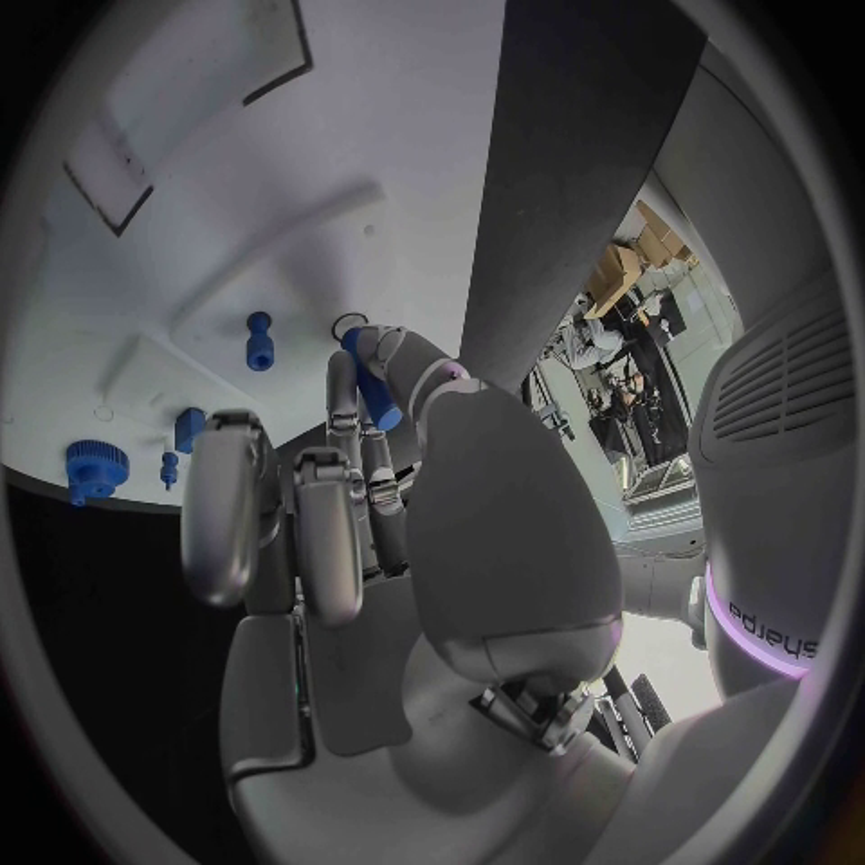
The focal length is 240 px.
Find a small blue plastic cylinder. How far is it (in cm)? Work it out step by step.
Pixel: (260, 346)
Edges: (261, 312), (261, 370)
Span in the image = 370 − 312 = 58 px
Actual span ≈ 2.2 cm
Distance from the camera = focal length × actual span / span in the image = 240 × 2.2 / 58 = 9.1 cm
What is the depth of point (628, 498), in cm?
266.2
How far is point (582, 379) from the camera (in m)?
2.661
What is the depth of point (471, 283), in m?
0.159
